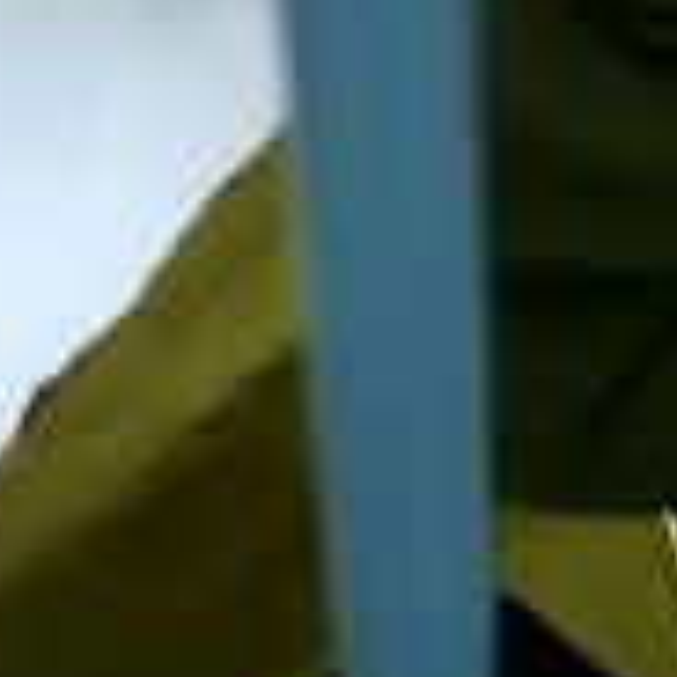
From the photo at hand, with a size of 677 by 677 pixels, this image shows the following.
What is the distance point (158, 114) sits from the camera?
1.326 ft

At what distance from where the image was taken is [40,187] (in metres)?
0.409

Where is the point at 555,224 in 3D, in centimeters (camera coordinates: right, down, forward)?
(3.9, -2.0, 31.7)

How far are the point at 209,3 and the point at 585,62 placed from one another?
0.118 metres

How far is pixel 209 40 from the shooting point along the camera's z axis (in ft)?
1.315

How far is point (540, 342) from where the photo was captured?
13.46 inches

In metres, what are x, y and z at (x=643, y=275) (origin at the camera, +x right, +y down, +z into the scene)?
(0.057, -0.012, 0.329)

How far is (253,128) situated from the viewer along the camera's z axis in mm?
403

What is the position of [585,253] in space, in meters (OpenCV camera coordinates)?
(0.044, -0.015, 0.318)

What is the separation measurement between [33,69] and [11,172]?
0.94 inches

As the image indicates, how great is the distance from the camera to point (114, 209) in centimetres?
40.8

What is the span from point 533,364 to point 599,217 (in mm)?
40

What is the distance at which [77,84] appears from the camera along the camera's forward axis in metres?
0.406

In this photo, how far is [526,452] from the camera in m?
0.358

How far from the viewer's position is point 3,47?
407 mm
